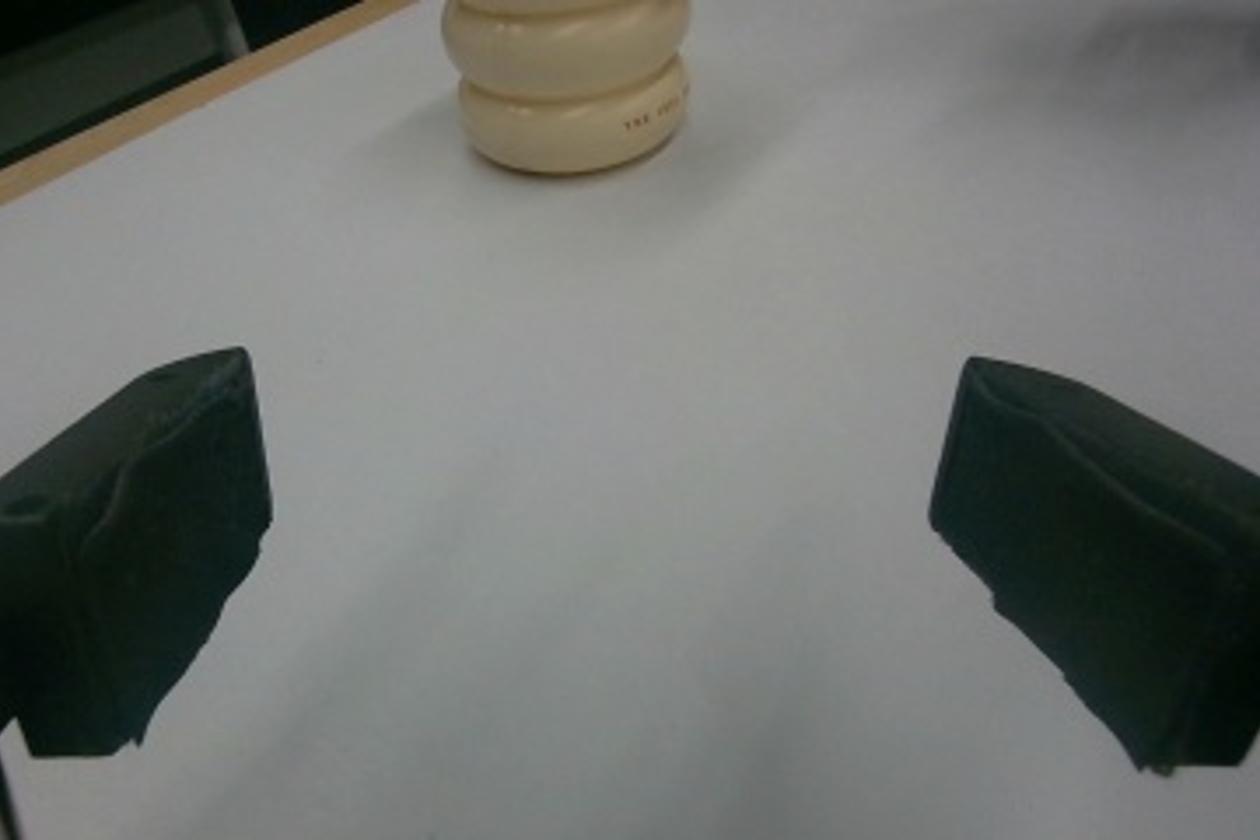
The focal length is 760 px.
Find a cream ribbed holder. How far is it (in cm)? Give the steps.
Position in the image: (575, 89)
Opposite edges: (460, 87), (687, 87)
Size in the image = 687 - 460 = 227 px
True size ≈ 9.6 cm
Distance from the camera = focal length · true size / size in the image = 760 · 9.6 / 227 = 32.1 cm
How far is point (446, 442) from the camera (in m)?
0.226
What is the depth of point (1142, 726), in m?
0.069
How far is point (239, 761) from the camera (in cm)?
16.5
